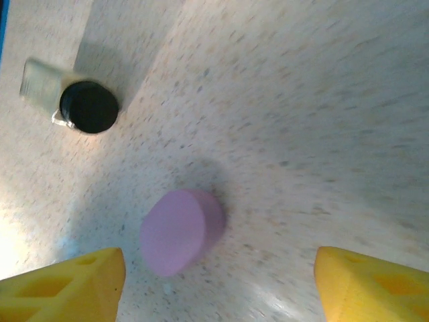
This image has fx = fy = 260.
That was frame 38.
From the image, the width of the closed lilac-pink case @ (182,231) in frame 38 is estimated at 4.2 cm.
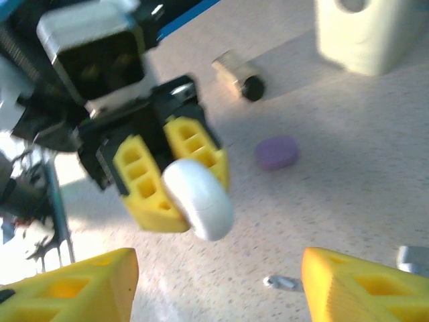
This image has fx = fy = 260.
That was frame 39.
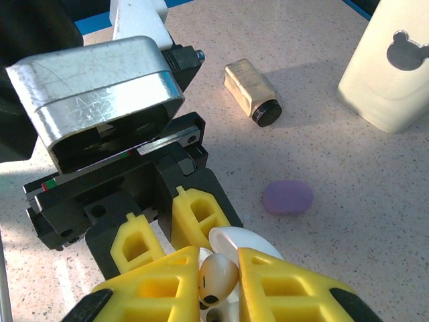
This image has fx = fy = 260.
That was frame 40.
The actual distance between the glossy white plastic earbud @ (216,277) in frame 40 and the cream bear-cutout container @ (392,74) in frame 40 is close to 36.2 cm.
